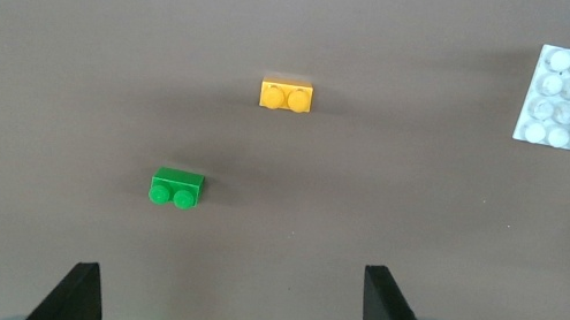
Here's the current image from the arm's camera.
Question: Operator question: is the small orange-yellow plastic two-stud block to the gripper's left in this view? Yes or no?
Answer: no

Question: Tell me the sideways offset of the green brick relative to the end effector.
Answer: 4.0 inches to the left

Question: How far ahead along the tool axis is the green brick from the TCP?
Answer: approximately 16.5 inches

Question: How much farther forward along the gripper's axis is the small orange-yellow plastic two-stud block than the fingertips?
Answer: approximately 15.2 inches

